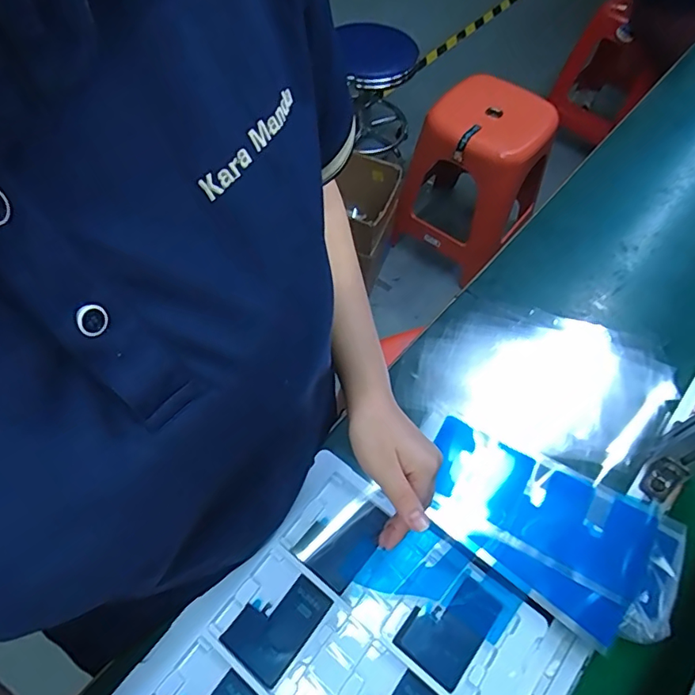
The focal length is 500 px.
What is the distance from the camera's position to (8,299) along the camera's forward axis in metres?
0.17

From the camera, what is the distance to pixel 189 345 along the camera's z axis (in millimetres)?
216

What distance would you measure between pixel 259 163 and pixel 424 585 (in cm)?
43.2

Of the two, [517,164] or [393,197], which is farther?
[393,197]

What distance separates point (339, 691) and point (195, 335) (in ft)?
1.31

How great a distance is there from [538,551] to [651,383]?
10.67 inches

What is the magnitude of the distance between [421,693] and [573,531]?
210mm

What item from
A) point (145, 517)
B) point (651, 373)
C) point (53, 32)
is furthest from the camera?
point (651, 373)

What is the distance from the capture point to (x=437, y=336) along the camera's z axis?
2.164 ft

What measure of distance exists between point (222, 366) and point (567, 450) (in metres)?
0.49

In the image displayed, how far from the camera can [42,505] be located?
19.7 cm

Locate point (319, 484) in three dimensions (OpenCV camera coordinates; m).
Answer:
(-0.031, 0.150, 0.552)

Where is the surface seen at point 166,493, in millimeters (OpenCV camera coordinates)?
(-84, 68, 234)

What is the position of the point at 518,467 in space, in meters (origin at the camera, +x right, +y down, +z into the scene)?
(0.181, 0.126, 0.532)

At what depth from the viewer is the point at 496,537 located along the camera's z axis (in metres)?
0.50

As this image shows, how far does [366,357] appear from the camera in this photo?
1.419 feet

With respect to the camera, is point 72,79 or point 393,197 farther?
point 393,197

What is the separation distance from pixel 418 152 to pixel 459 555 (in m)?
1.21

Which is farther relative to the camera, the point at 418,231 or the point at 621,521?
the point at 418,231

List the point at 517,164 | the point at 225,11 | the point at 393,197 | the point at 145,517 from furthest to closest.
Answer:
the point at 393,197 → the point at 517,164 → the point at 145,517 → the point at 225,11

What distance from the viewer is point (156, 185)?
19.1 centimetres

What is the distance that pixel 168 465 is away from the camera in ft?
0.75

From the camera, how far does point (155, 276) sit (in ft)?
0.65
